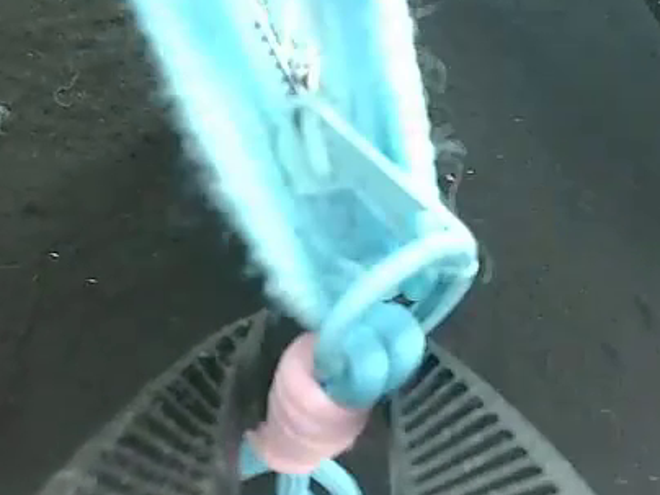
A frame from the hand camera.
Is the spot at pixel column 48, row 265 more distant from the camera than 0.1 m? Yes
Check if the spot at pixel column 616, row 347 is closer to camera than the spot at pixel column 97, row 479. No
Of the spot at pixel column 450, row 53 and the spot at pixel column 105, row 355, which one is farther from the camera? spot at pixel column 450, row 53
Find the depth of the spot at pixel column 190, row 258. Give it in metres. 0.262
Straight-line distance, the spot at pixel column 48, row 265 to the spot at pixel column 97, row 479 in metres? 0.160
